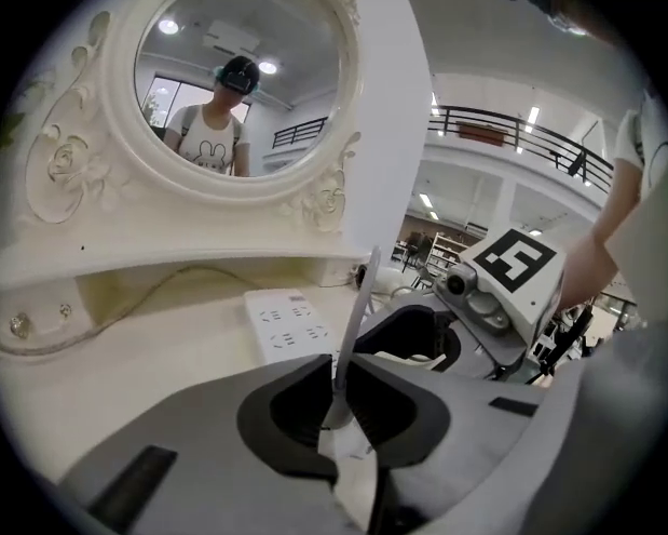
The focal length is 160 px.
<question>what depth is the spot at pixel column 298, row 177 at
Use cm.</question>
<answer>32.8 centimeters</answer>
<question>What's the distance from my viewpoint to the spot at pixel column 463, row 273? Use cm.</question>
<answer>11.4 centimeters</answer>
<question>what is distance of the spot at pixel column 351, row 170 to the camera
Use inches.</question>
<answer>17.7 inches</answer>
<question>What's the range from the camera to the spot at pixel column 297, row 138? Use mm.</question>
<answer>3861 millimeters</answer>
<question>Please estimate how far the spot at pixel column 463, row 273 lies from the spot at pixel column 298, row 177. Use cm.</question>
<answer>34.9 centimeters</answer>
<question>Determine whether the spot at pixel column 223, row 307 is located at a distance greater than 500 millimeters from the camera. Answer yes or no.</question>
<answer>no</answer>
